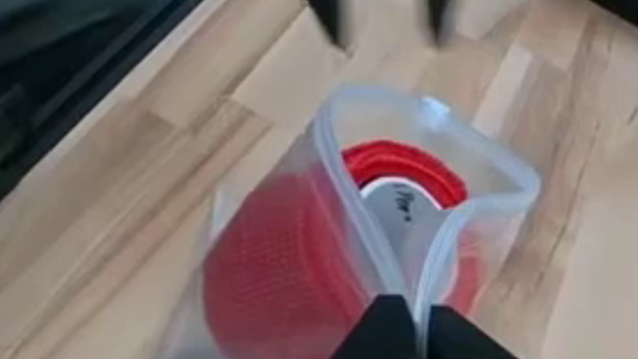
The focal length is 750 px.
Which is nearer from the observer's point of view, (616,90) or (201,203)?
(201,203)

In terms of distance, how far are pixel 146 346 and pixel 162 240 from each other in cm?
5.6

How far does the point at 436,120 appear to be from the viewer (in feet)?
0.55

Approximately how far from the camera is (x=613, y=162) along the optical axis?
1.596 feet

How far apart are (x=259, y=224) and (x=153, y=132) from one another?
255 mm

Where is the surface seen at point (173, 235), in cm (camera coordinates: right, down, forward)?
(-7.2, 2.9, 37.7)

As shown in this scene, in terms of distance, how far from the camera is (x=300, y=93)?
452mm

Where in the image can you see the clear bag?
(420, 196)

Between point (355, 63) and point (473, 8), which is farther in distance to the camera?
point (473, 8)

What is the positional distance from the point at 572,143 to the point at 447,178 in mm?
359

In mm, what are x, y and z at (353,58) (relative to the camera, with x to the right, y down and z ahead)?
(23, -77, 481)

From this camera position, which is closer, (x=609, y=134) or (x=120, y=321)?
(x=120, y=321)

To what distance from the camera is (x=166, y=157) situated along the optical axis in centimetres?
40.3

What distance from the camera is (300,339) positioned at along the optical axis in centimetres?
15.2

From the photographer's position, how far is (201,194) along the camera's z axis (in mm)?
395

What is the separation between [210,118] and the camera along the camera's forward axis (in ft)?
1.39

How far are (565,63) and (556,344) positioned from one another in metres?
0.23

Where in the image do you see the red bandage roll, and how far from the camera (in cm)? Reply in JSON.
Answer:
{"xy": [279, 272], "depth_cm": 15.8}

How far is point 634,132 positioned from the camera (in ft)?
1.67
